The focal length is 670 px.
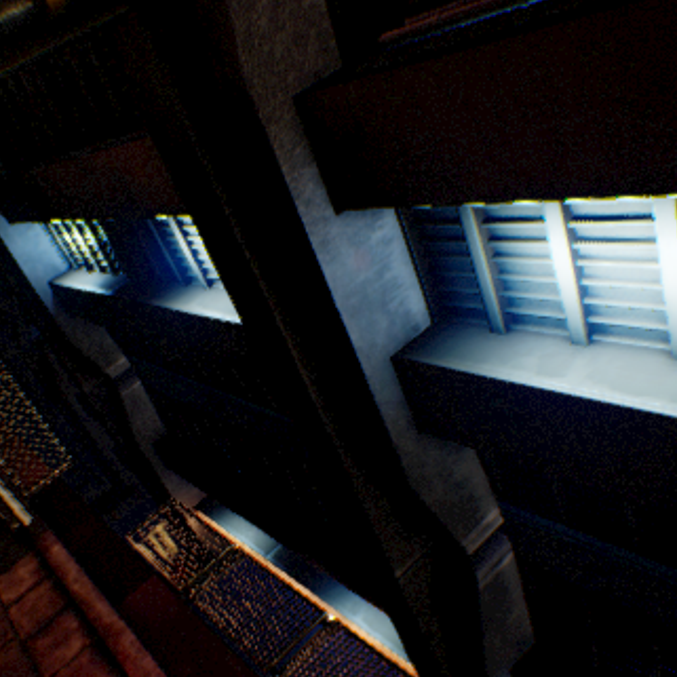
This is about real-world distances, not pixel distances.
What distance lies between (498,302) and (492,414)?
2167 millimetres

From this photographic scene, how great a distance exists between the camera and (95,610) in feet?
31.9

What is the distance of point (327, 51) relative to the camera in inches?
501

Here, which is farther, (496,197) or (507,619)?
(507,619)

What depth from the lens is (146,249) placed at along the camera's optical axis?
25329mm

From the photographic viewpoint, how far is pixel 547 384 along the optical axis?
12.0m

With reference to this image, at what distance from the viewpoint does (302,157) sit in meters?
12.7

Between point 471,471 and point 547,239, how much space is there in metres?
7.04

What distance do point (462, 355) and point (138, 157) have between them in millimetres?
10383

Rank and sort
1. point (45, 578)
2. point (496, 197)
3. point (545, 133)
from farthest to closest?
point (45, 578), point (496, 197), point (545, 133)

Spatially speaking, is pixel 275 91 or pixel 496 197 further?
pixel 275 91

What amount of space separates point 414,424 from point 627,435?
5.18 metres

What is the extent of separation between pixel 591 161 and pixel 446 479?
9.18 m

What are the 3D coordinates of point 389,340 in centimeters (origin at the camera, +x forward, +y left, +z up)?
(1459, -99, -16)

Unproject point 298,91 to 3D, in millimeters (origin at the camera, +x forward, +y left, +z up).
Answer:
(12441, 786, 4137)

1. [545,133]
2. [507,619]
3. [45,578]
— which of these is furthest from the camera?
[507,619]

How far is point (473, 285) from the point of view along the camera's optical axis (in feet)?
46.9

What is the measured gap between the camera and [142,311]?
84.6 ft

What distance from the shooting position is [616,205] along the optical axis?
1113cm

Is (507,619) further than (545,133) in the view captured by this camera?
Yes

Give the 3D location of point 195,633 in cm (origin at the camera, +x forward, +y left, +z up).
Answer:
(911, 209, -431)

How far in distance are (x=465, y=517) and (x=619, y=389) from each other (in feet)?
23.1

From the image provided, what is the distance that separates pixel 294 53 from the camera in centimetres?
1230
